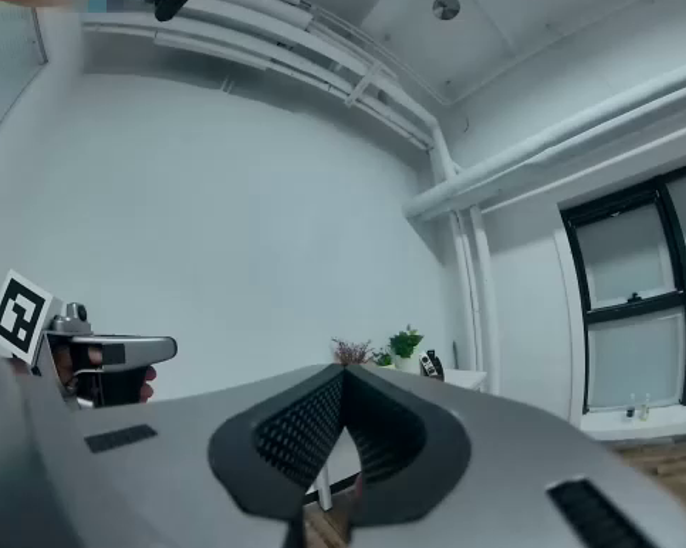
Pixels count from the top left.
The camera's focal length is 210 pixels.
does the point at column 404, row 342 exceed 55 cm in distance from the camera yes
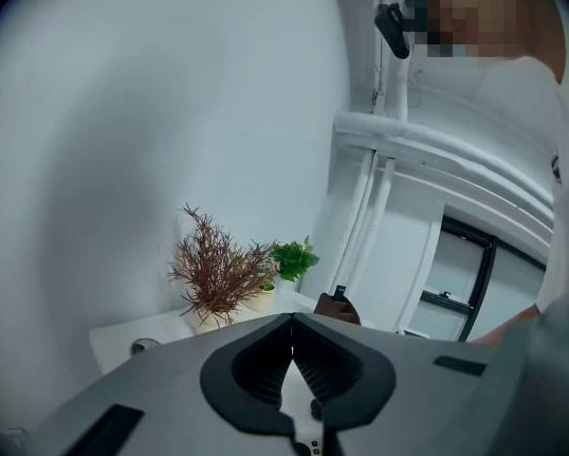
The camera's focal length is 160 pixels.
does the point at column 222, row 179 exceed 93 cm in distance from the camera no
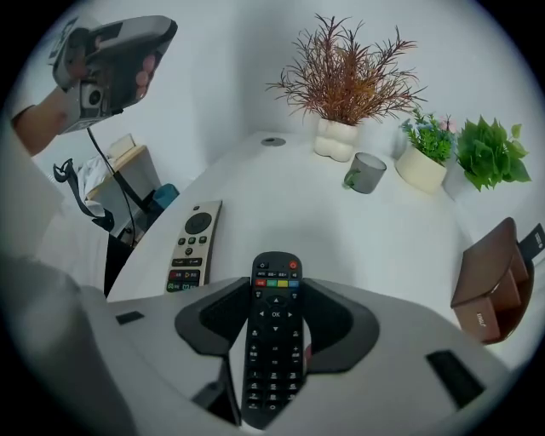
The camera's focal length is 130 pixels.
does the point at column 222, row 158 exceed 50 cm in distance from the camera no
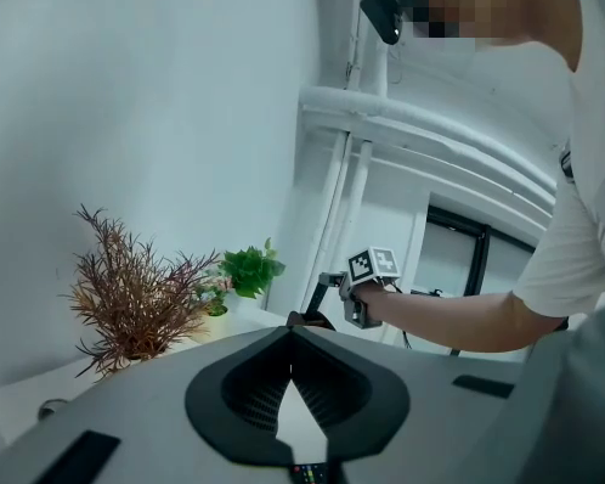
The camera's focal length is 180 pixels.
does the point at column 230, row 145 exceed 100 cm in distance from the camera no
